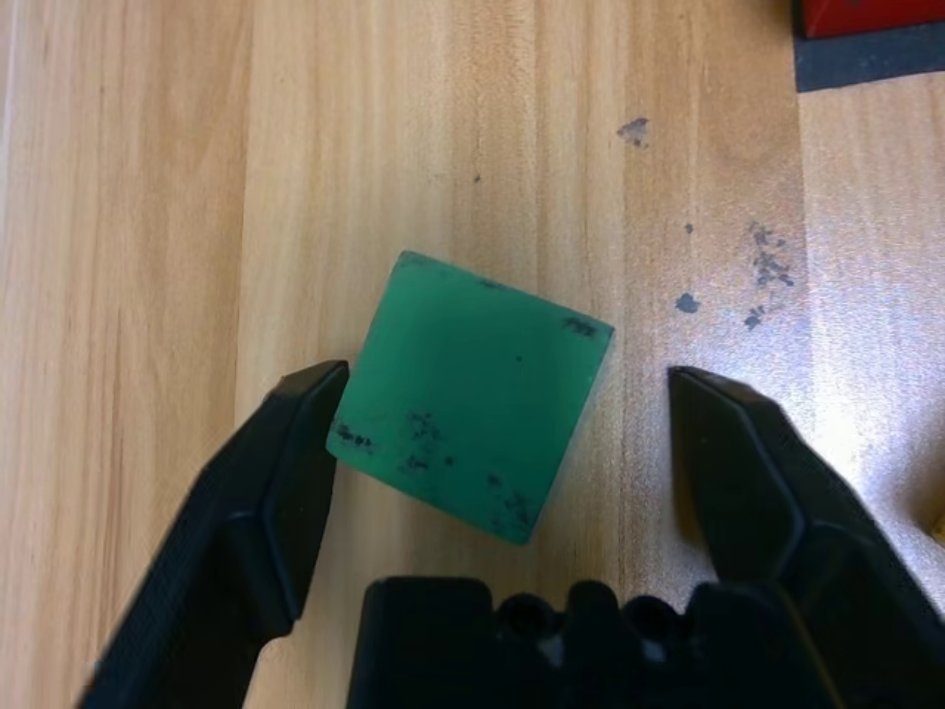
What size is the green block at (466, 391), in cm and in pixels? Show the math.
Physical size ~ 3.8 cm
Edge pixels: (423, 500), (508, 288)
Apparent size = sqrt((508 - 423)**2 + (500 - 288)**2) = 228 px
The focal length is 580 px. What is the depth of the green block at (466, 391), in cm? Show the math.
Distance = focal length * physical size / apparent size = 580 * 3.8 / 228 = 9.7 cm
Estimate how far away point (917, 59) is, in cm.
12.1
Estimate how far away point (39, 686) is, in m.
0.16
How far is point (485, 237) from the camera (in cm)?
14.1
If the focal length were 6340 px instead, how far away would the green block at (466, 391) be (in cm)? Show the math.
Distance = focal length * physical size / apparent size = 6340 * 3.8 / 228 = 105.7 cm
